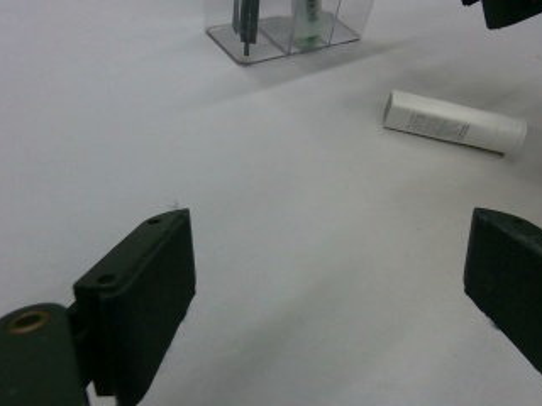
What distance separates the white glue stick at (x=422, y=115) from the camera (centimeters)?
23.7

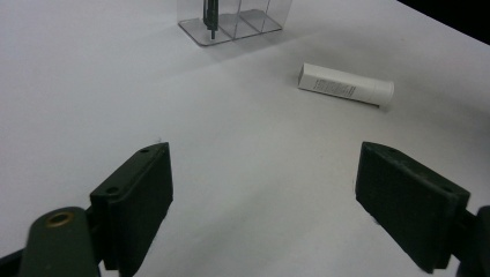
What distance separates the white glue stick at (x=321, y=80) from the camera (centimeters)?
24.2

